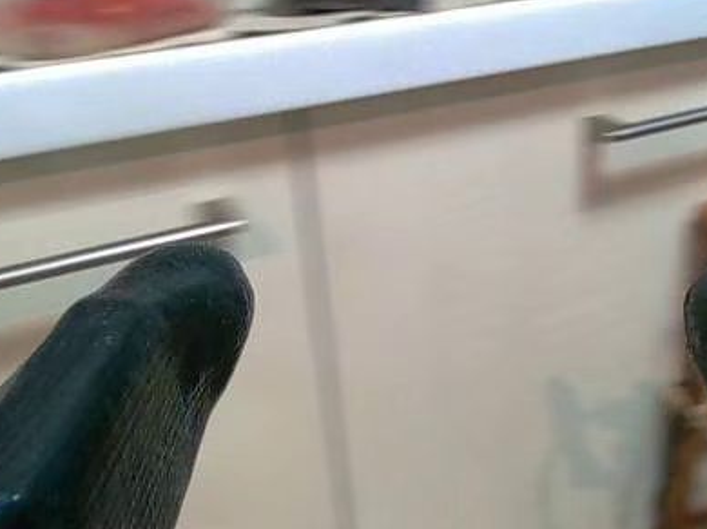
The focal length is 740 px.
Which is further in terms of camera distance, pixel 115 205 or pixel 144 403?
pixel 115 205

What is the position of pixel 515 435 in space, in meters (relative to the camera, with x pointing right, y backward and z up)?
(0.122, -0.560, -0.128)

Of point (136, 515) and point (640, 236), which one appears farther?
point (640, 236)

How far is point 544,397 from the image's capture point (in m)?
0.551

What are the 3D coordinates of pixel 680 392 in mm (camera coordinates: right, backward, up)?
(263, -589, -103)

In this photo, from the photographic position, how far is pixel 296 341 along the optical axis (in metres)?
0.449

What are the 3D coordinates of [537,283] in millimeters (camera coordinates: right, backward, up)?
(123, -495, -13)

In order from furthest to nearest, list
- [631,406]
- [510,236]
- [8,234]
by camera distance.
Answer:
[631,406] > [510,236] > [8,234]

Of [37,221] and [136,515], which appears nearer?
[136,515]

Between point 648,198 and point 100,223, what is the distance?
34.8 centimetres

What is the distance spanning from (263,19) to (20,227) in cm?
15.5

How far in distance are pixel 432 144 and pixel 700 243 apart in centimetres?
24.2

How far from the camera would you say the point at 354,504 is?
533mm

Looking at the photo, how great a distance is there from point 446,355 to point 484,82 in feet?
0.604

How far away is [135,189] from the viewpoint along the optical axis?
369mm

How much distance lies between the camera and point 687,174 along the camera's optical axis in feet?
1.634

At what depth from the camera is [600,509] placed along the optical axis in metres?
0.651

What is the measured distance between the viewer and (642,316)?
549 mm

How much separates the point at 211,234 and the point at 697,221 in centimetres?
34.6

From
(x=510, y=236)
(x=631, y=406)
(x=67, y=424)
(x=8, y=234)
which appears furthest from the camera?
(x=631, y=406)

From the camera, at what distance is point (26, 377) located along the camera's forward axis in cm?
7.0

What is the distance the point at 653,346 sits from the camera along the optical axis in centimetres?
56.9

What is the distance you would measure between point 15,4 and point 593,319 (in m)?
0.408
